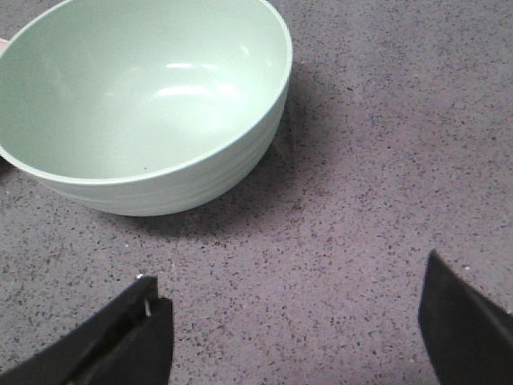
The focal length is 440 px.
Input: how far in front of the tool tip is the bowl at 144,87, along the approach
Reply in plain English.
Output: The approach depth from the fingertips to the bowl at 144,87 is about 28.0 cm.
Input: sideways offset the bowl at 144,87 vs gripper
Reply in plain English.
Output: Compared with the fingertips, the bowl at 144,87 sits off to the side by 12.3 cm left.
